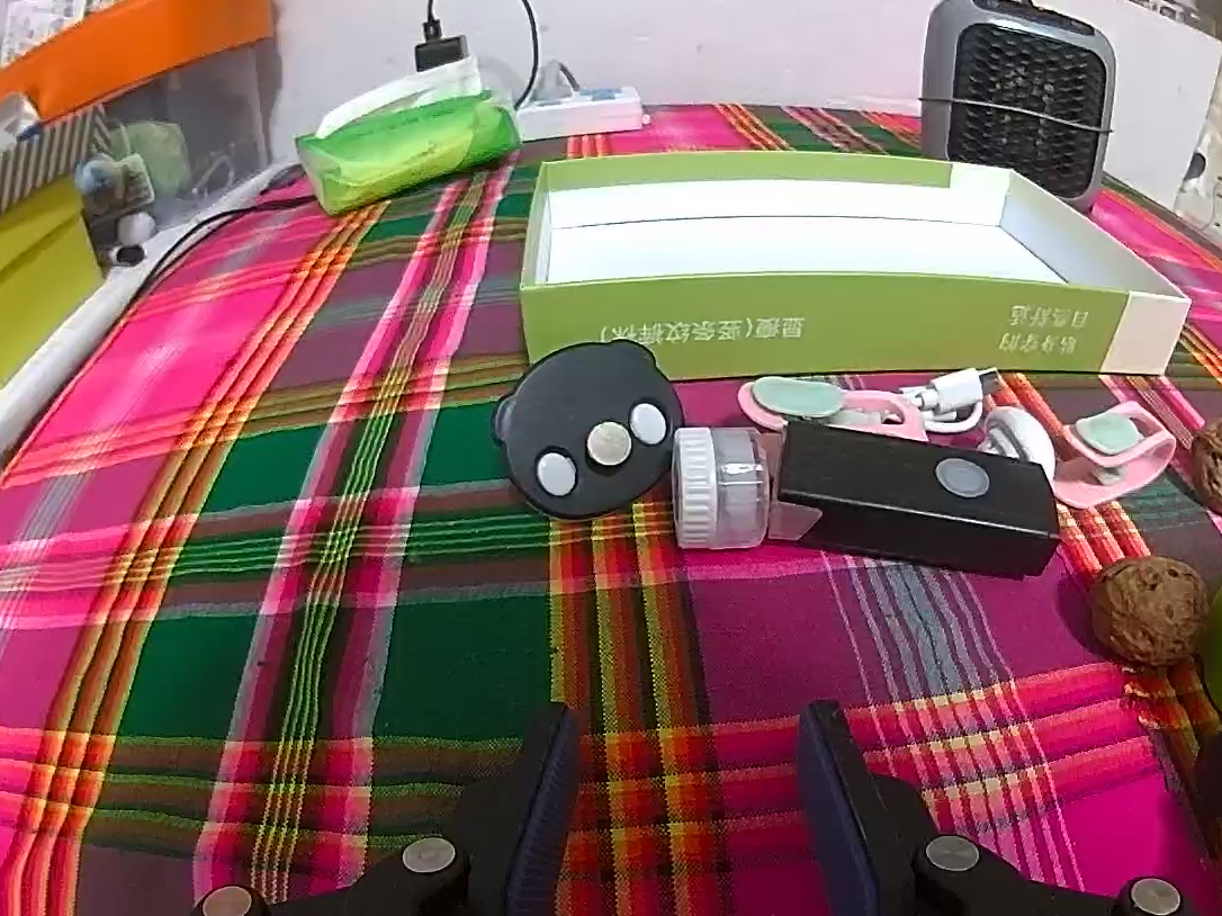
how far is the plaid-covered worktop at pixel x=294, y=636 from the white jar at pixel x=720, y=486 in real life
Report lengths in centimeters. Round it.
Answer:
10 centimeters
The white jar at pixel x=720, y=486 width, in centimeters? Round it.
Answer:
2 centimeters
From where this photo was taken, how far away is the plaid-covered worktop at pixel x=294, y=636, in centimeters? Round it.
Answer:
14 centimeters
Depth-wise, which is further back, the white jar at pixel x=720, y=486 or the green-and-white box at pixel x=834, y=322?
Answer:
the green-and-white box
